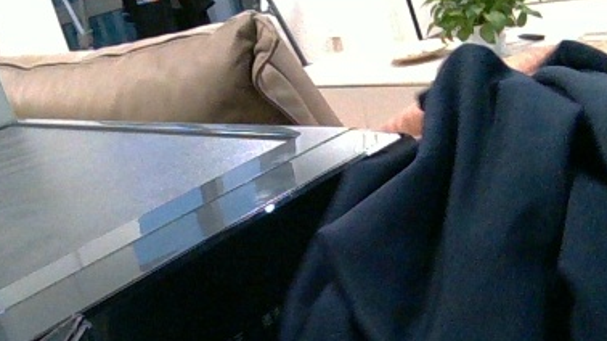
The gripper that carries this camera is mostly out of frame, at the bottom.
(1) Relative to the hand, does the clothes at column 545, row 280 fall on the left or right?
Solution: Right
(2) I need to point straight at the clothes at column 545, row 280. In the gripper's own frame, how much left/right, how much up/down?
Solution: Right: 6.2 cm, then down: 3.6 cm
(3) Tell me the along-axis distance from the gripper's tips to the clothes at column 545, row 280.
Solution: ~6.7 cm
